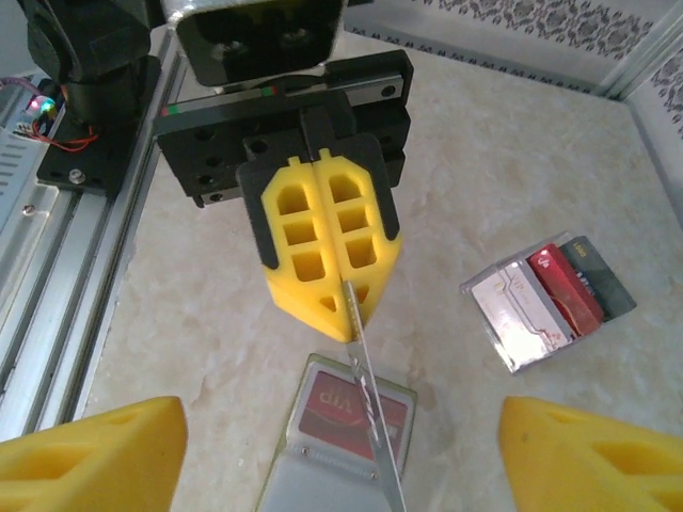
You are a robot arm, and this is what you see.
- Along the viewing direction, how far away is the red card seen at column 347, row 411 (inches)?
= 13.8
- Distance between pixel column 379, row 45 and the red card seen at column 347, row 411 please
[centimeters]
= 52.8
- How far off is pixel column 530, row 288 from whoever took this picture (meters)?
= 0.407
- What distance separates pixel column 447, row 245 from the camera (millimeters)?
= 475
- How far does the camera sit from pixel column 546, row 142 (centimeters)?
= 61.4
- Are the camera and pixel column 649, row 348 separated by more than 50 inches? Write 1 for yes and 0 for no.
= 0
